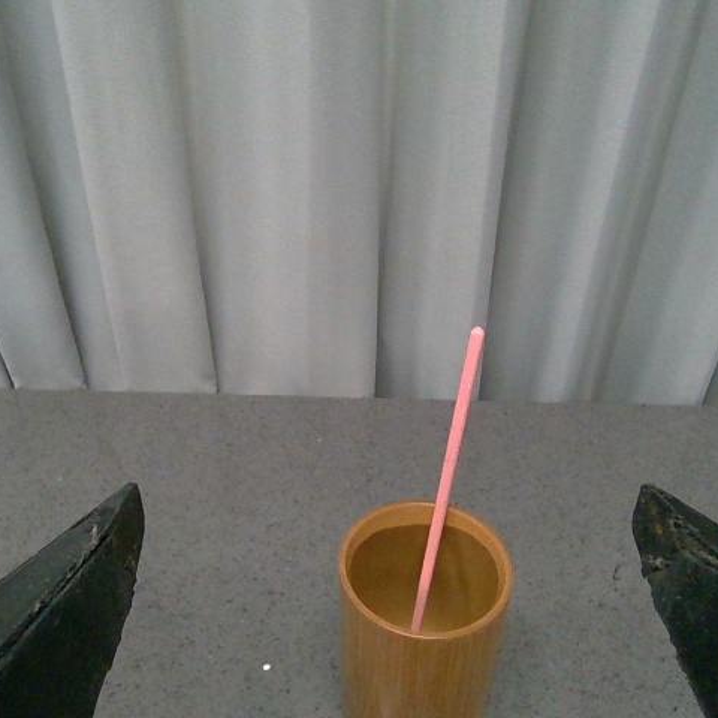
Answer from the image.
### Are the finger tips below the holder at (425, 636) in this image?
no

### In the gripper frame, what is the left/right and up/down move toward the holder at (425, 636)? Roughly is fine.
3 centimetres to the right / 16 centimetres down

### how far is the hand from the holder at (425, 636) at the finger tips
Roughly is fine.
~18 centimetres

